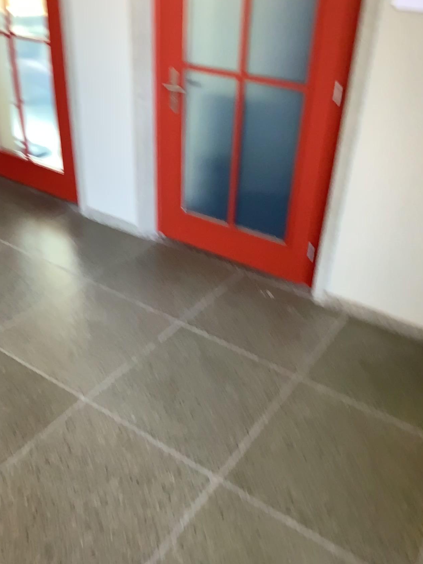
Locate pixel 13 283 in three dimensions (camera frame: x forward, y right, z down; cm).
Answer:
(305, -113, 1)

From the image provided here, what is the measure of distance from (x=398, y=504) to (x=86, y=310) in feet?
5.75

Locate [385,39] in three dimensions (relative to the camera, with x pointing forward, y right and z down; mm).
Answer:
(2259, 747, -1041)

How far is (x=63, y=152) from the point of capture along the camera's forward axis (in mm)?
3648

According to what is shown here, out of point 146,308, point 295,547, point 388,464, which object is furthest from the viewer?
point 146,308

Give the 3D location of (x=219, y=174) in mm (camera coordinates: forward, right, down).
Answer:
(3551, 55, -715)

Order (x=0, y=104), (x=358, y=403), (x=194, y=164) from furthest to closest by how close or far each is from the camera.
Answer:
(x=0, y=104), (x=194, y=164), (x=358, y=403)

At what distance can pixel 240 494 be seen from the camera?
1962 mm

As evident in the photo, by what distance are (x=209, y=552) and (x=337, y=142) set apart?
1.87 metres

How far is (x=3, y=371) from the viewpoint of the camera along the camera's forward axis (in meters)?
2.45

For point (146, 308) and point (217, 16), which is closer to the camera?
point (146, 308)

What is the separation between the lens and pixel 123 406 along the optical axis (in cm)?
230

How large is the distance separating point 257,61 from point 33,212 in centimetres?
194

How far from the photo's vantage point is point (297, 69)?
3.58 meters

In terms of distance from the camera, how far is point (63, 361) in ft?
8.29

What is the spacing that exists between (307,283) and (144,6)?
5.93 feet

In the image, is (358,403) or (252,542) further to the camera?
(358,403)

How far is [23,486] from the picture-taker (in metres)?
1.95

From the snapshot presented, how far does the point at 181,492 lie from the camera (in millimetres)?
1962

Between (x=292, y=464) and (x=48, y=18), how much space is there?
9.32 feet

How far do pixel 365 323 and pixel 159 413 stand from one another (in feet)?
4.10

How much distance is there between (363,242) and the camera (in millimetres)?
2729

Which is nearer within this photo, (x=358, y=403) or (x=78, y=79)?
(x=358, y=403)
